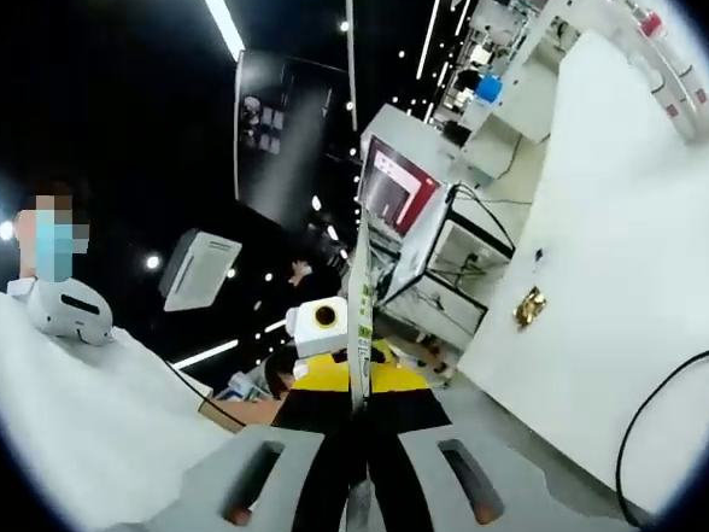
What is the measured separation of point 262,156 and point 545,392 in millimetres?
889

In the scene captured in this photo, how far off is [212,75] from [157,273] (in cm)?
202.9

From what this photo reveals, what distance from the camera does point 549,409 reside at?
17.5cm

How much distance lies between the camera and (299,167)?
0.71 metres

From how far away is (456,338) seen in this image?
186.7cm

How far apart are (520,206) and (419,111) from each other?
3.83 meters

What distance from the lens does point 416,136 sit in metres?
4.31

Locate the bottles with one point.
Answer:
[685,72]

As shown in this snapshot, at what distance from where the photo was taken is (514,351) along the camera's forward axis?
301mm

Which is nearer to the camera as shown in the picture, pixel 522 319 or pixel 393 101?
pixel 522 319

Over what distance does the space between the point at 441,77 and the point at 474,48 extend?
109.4 cm

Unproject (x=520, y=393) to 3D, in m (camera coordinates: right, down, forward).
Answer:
(0.201, 0.161, 0.236)

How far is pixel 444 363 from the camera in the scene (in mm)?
1957

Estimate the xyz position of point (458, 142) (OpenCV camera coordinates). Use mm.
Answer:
(1554, -1822, 3258)

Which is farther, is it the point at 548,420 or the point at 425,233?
the point at 425,233

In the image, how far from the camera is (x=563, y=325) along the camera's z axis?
22.7 centimetres

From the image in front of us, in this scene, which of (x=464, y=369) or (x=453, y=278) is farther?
(x=453, y=278)

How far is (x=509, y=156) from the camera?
119.23 inches
